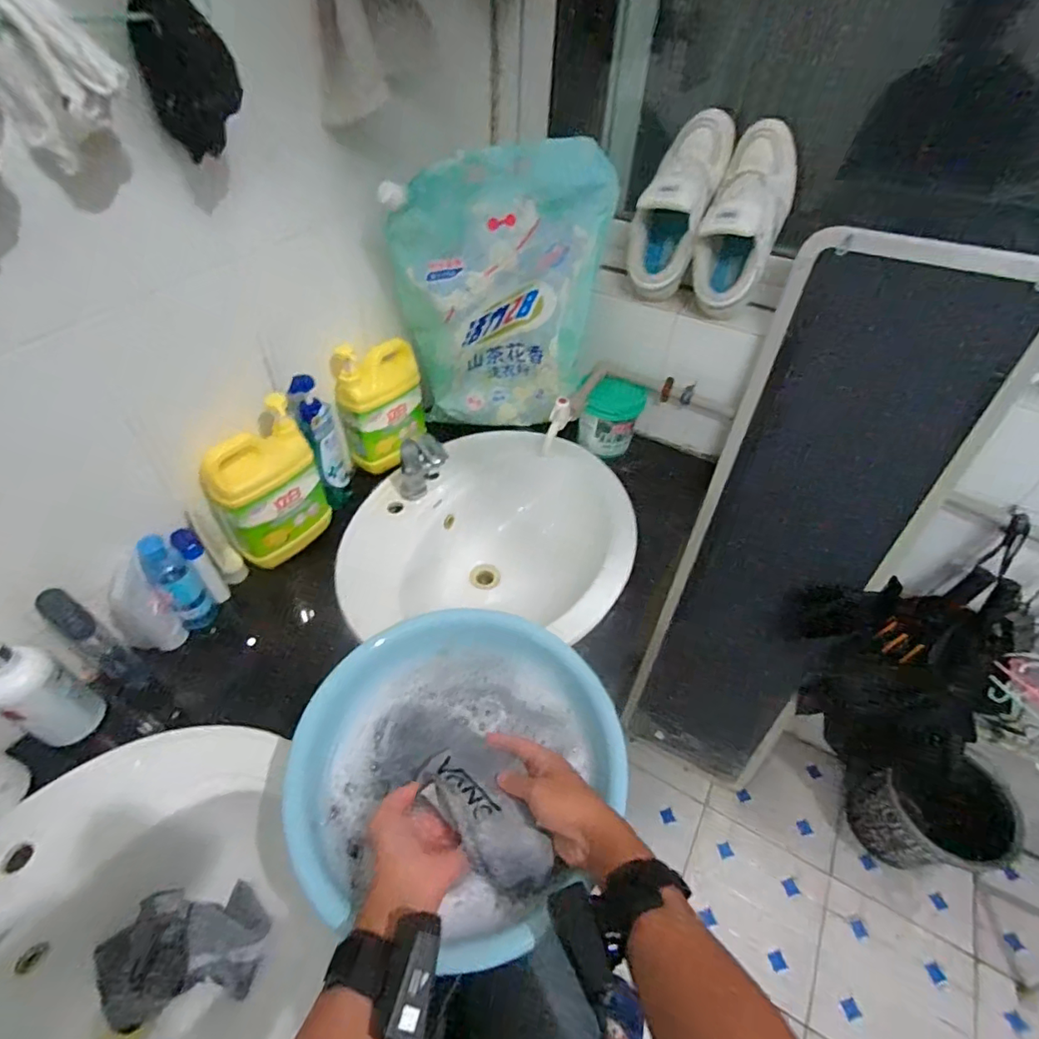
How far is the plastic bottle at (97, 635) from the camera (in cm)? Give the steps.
Opposite edges: (40, 593), (143, 687)
True size ≈ 17.0 cm
Size in pixels = sqrt((143 - 40)^2 + (687 - 593)^2) = 139 px
Focal length ≈ 540 px
Distance from the camera = focal length * true size / size in pixels = 540 * 17.0 / 139 = 66.0 cm
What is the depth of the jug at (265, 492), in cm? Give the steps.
Opposite edges: (234, 434), (296, 555)
True size ≈ 20.1 cm
Size in pixels = sqrt((296 - 234)^2 + (555 - 434)^2) = 136 px
Distance from the camera = focal length * true size / size in pixels = 540 * 20.1 / 136 = 79.8 cm
